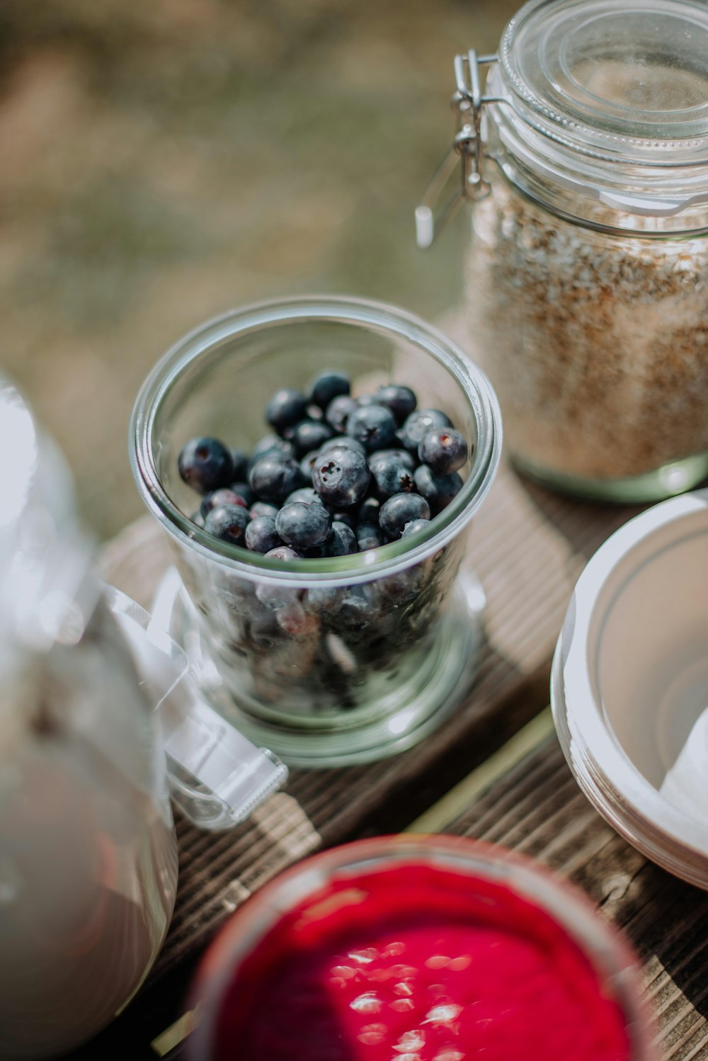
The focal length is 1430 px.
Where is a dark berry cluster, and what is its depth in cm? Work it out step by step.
Position in the image: (330, 473)
Edge pixels: (202, 496), (467, 445)
Size in pixels = sqrt((467 - 202)**2 + (496 - 445)**2) = 270 px
Actual size ~ 7.4 cm
Distance = focal length * actual size / size in pixels = 1430 * 7.4 / 270 = 39.2 cm
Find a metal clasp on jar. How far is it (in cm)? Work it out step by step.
Position in the image: (458, 151)
Edge pixels: (428, 245), (483, 57)
Size in pixels = sqrt((483 - 428)**2 + (245 - 57)**2) = 196 px
Actual size ~ 5.7 cm
Distance = focal length * actual size / size in pixels = 1430 * 5.7 / 196 = 41.6 cm
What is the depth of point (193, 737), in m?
0.364
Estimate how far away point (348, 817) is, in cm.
39.0
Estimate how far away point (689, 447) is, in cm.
42.9
